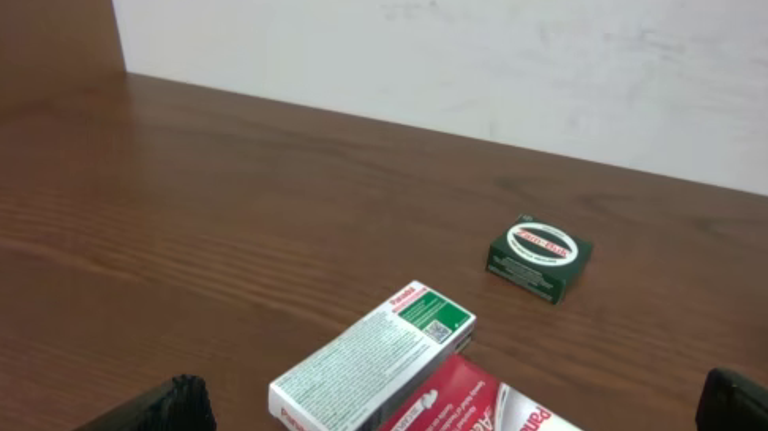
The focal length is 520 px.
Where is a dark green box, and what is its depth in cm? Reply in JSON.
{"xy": [539, 256], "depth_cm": 38.5}
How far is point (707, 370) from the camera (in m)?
0.341
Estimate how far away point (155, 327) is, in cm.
31.8
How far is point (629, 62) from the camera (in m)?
0.537
